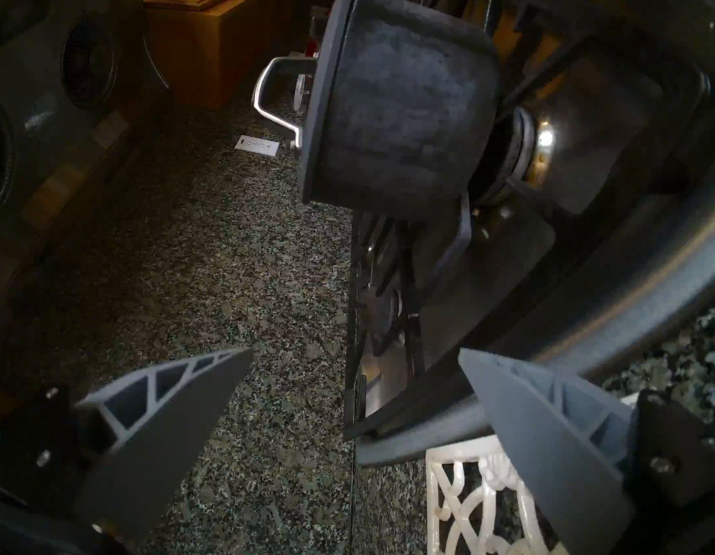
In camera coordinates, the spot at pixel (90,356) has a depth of 0.440 metres.
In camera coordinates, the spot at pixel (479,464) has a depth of 0.162 metres.
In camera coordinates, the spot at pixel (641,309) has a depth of 0.109 metres.
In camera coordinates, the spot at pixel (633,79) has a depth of 0.127 metres.
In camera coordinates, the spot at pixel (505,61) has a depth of 0.193 metres.
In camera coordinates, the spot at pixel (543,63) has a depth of 0.135 metres.
